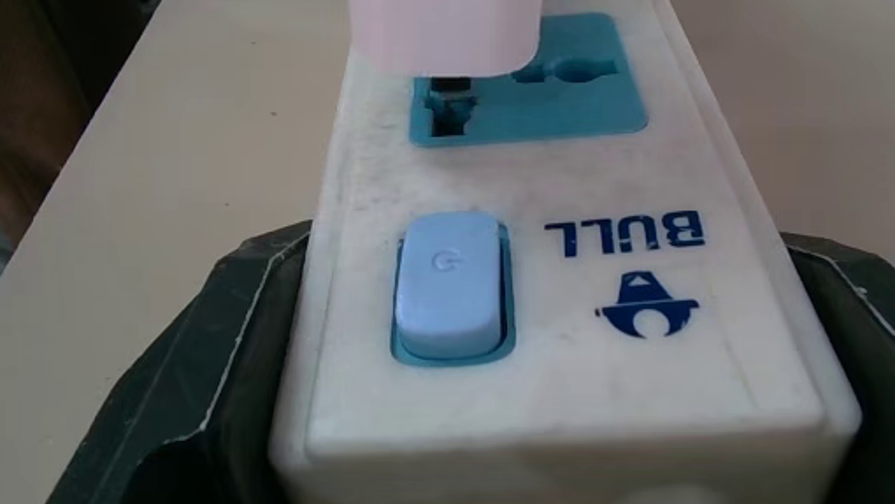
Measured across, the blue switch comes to 0.4 inches.
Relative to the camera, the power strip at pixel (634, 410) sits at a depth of 2.5 inches.
